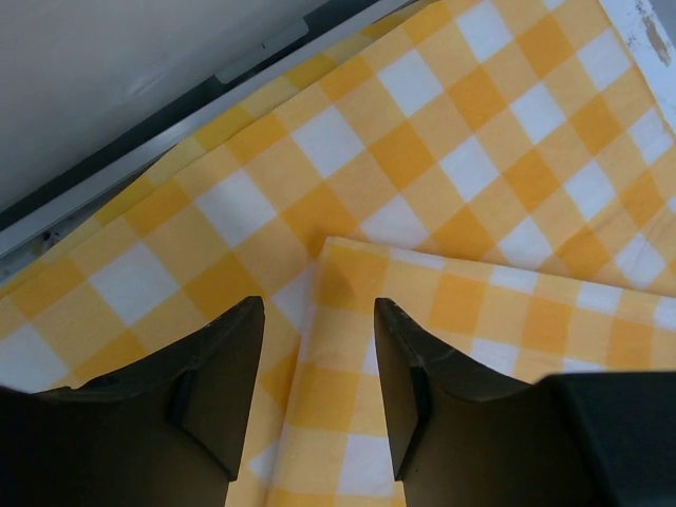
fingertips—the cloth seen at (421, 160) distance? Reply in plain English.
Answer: I'd put it at 3.7 in.
